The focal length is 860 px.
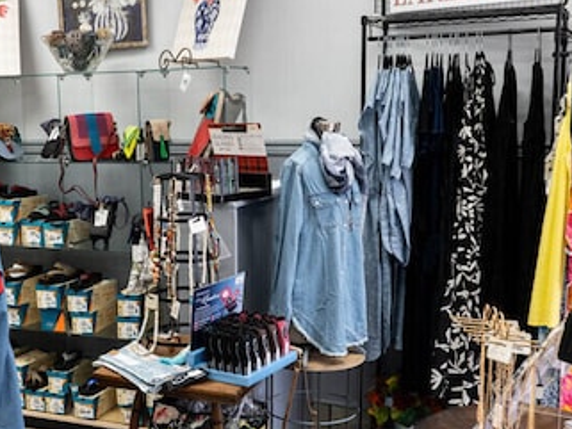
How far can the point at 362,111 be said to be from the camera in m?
4.06

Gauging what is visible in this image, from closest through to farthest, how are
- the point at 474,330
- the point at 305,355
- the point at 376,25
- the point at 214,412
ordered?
the point at 474,330 → the point at 214,412 → the point at 305,355 → the point at 376,25

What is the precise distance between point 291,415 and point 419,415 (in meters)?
0.63

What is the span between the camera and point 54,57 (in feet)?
16.0

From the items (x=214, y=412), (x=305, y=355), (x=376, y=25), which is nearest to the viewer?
(x=214, y=412)

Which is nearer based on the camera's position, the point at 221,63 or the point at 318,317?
the point at 318,317

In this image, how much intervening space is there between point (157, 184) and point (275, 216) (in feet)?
2.73

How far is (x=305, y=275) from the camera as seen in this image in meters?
3.72

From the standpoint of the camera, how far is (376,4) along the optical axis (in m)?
4.34

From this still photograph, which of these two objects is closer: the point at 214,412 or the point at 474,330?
the point at 474,330

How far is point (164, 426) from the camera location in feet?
10.3

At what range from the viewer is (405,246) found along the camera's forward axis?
4.01 metres

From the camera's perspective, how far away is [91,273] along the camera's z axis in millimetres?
4752

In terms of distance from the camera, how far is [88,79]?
15.9 feet

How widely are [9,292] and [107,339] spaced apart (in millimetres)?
585

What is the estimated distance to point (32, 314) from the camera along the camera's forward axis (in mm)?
4589

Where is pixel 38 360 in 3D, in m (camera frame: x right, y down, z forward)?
(-1.36, 0.80, 4.62)

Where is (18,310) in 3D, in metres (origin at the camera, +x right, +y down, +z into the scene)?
(-1.44, 0.52, 4.52)

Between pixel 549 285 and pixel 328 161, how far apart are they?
1035 mm

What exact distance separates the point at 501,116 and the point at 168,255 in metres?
1.58

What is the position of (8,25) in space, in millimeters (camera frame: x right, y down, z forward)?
(-1630, -1113, 4966)

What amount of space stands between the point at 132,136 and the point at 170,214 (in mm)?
1149

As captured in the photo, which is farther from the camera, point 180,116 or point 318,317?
point 180,116
